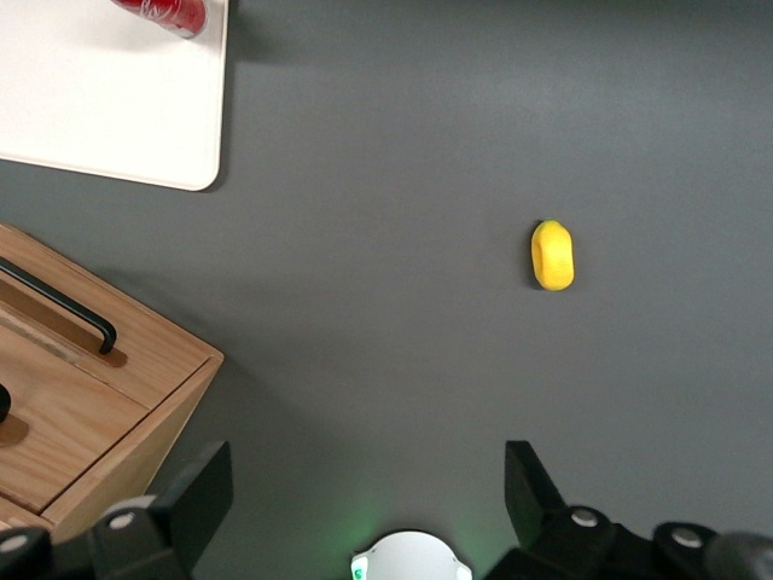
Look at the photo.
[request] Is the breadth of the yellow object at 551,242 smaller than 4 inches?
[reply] Yes.
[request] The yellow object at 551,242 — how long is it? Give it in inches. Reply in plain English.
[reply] About 3.3 inches, I think.
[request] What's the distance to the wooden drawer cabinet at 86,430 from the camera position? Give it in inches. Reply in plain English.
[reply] About 16.3 inches.
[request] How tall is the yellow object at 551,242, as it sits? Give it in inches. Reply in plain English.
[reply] It's 2.1 inches tall.
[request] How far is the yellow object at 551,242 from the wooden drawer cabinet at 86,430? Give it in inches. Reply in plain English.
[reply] It comes to 20.0 inches.
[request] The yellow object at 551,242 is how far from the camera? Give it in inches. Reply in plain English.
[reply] Depth: 21.1 inches.
